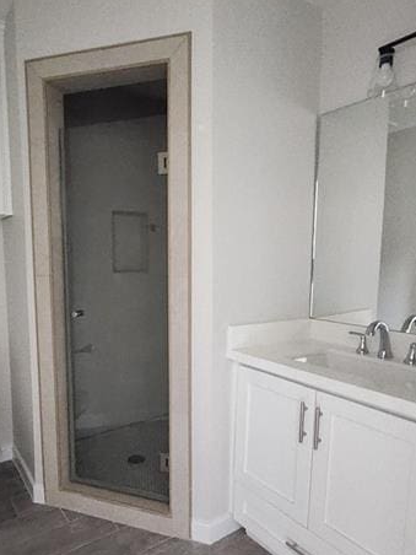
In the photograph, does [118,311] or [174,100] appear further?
[118,311]

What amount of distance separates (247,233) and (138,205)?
1.33m

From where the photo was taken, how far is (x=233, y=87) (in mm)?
1698

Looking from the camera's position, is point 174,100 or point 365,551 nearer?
point 365,551

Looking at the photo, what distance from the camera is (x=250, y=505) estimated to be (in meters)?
1.70

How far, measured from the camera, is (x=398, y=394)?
1.25m

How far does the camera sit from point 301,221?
2.03m

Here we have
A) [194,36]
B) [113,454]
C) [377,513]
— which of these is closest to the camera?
[377,513]

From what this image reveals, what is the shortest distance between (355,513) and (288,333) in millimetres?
840

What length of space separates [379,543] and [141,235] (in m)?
2.25

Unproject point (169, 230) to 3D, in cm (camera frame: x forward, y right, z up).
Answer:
(170, -17, 19)

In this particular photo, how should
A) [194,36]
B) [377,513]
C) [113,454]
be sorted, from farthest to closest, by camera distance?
[113,454]
[194,36]
[377,513]

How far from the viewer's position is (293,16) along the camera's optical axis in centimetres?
193

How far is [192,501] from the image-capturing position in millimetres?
1746

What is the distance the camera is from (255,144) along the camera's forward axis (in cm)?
180

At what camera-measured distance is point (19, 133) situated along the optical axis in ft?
6.09

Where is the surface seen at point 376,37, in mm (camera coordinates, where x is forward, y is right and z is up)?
(1869, 704, 1016)

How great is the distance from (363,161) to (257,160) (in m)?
0.51

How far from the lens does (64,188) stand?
77.8 inches

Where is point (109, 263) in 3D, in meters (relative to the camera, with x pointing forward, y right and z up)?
(2.81, -0.71, 0.09)

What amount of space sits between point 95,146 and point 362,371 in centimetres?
213

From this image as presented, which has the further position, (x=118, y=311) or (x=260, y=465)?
(x=118, y=311)

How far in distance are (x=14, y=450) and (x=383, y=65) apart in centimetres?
277
